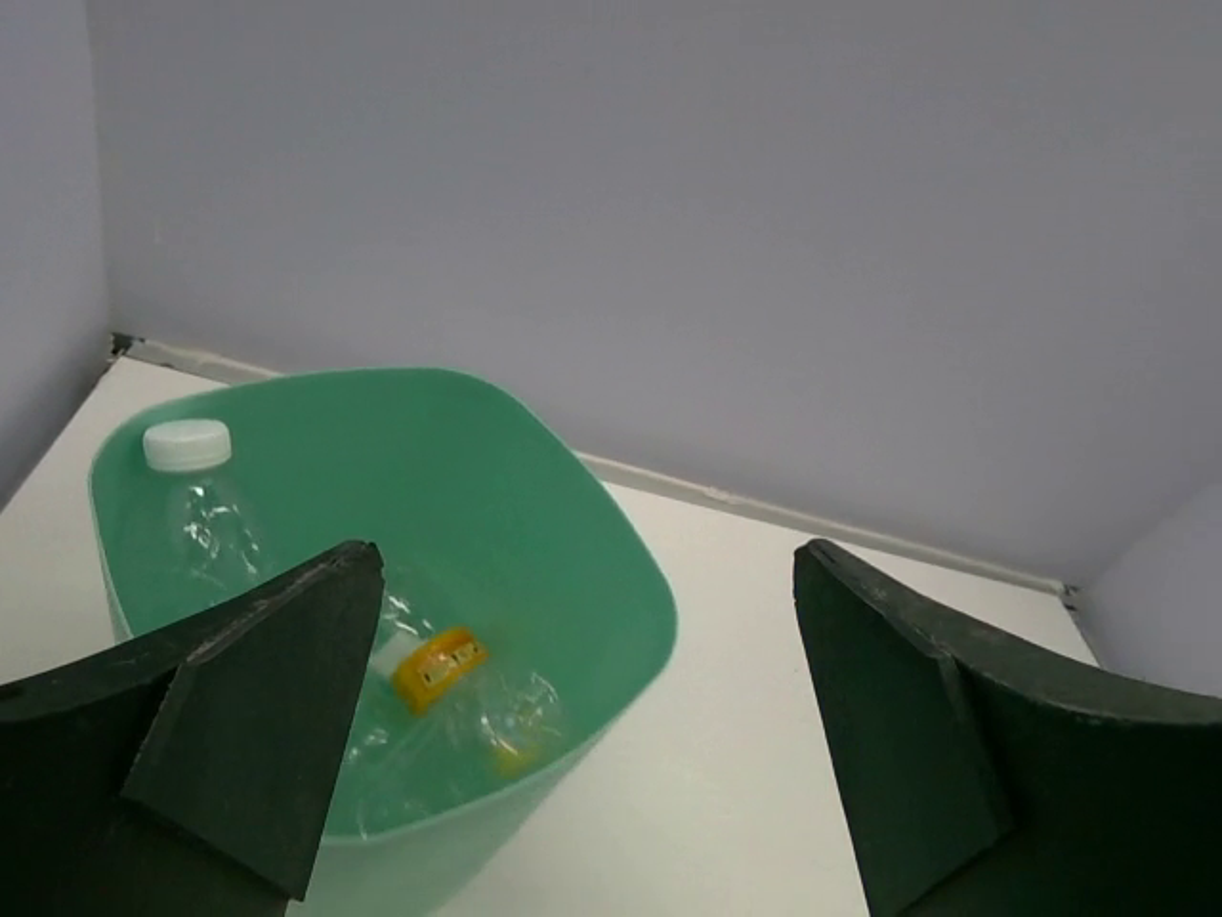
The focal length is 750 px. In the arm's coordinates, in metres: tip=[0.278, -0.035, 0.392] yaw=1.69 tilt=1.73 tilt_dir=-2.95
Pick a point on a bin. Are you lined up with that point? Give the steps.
Bin: at (422, 463)
Spot straight below the gripper: (435, 833)
Error right in the picture ~ -0.036 m
Error up in the picture ~ 0.220 m
Picture right, in the arm's axes = (cos(yaw), sin(yaw)) = (cos(1.69), sin(1.69)) = (-0.119, 0.993)
Picture up, in the arm's axes = (-sin(yaw), cos(yaw)) = (-0.993, -0.119)
Move = error right * picture right + error up * picture up = -0.036 * (-0.119, 0.993) + 0.220 * (-0.993, -0.119) = (-0.214, -0.062) m
New position = tip + move = (0.278, -0.035) + (-0.214, -0.062) = (0.064, -0.097) m
Length of the move = sqrt((-0.214)**2 + (-0.062)**2) = 0.223 m
Lined up (within 0.02 m)? 0.223 >= 0.02, so no
